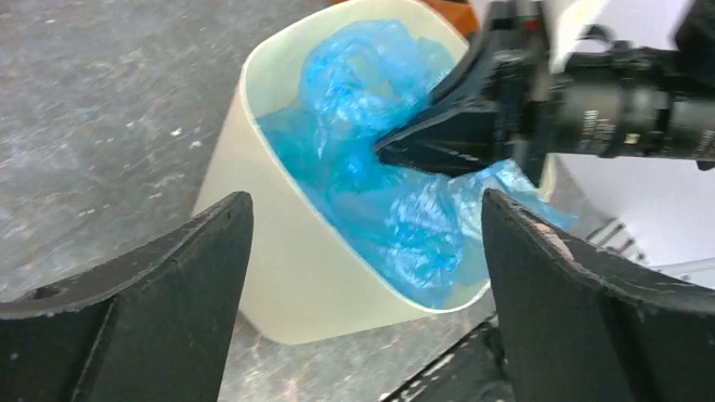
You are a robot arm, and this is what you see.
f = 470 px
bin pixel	(285, 251)
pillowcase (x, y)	Not visible
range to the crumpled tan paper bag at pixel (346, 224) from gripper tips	No crumpled tan paper bag visible
